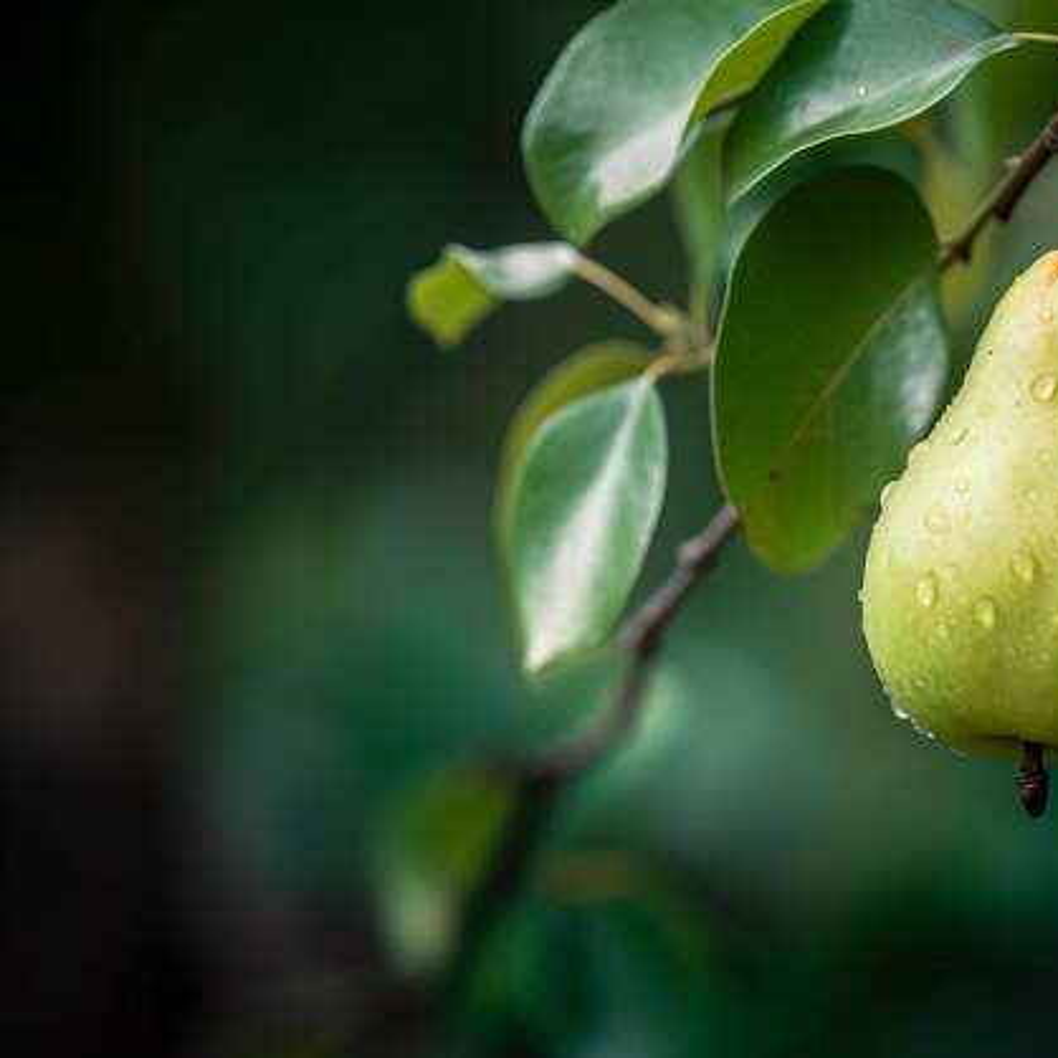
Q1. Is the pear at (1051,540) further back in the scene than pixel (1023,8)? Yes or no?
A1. No.

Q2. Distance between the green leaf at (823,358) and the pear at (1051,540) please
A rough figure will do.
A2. ~0.08 metres

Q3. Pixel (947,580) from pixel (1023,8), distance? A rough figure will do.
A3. That's roughly 0.22 metres.

